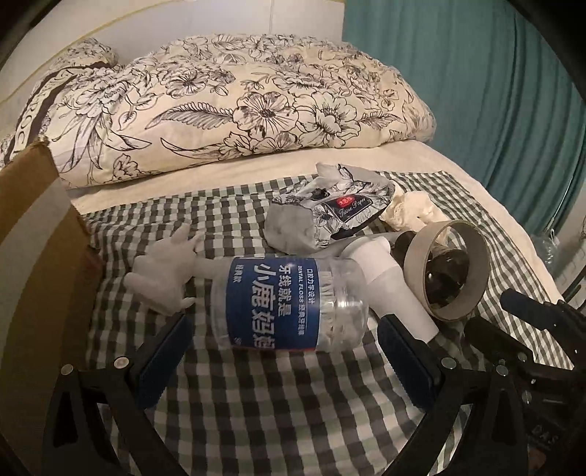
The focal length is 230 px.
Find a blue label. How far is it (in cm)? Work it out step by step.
Pixel: (271, 294)
Endpoints: (226, 303), (319, 303)
Size in the image = 319 - 226 = 93 px
True size ≈ 5.0 cm
Distance = focal length * true size / size in the image = 230 * 5.0 / 93 = 12.4 cm
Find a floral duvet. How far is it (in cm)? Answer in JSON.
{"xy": [202, 100], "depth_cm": 27.2}
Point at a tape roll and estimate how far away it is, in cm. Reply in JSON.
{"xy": [473, 290], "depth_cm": 15.0}
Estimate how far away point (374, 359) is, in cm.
14.3
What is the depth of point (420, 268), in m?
0.144
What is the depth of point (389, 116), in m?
0.383
